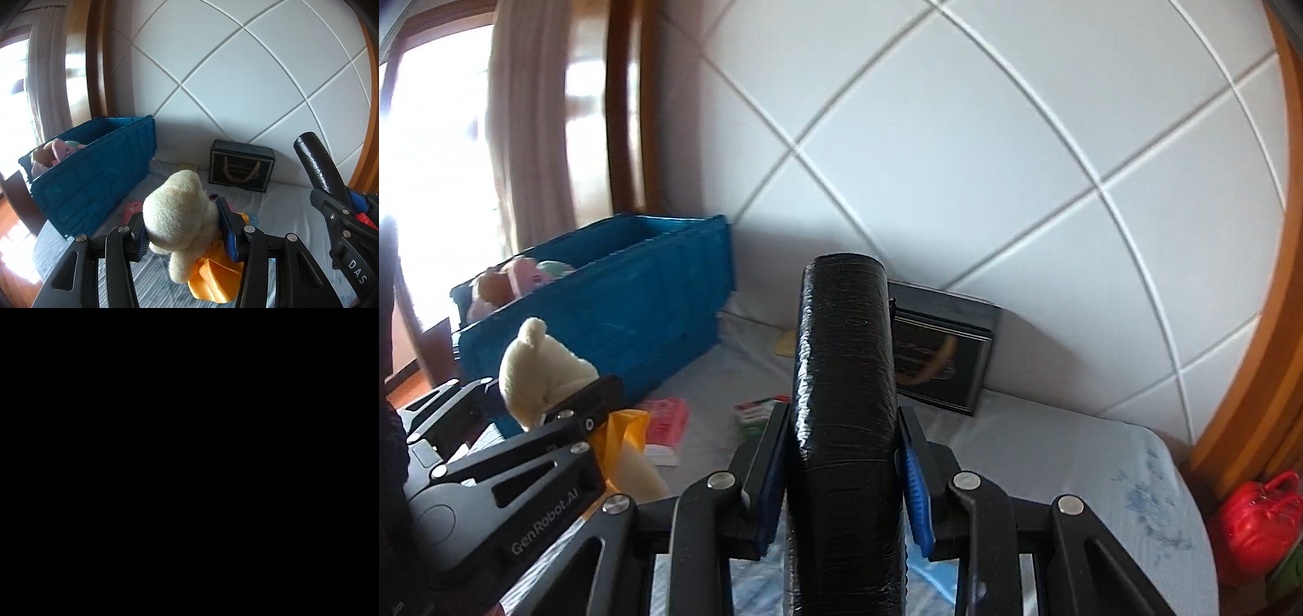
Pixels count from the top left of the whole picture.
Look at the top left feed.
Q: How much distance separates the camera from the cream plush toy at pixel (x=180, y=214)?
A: Around 8.2 cm.
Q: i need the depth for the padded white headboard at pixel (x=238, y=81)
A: Around 56.7 cm.
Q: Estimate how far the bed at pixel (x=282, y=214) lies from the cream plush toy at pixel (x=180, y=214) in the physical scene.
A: Around 58.1 cm.
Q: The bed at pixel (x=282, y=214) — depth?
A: Around 47.6 cm.
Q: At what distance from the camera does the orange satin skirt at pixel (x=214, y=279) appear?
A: Around 7.4 cm.
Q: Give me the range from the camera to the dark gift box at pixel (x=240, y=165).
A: Around 58.9 cm.
